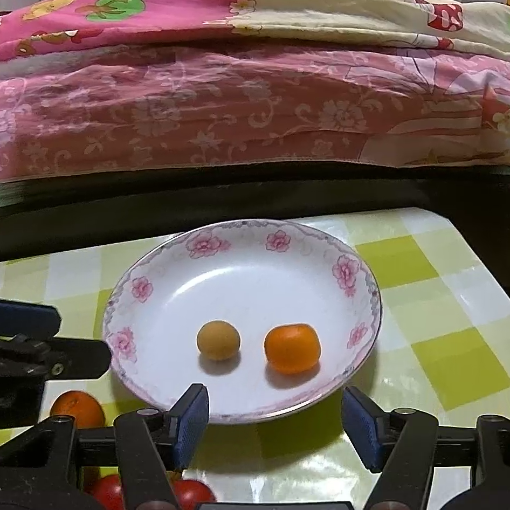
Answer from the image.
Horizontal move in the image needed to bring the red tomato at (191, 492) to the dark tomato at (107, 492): left.
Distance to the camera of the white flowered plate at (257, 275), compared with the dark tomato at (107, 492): farther.
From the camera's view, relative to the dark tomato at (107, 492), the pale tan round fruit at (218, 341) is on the right.
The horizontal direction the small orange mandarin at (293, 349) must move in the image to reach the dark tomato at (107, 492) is left.
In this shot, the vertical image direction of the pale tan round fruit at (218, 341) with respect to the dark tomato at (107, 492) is up.
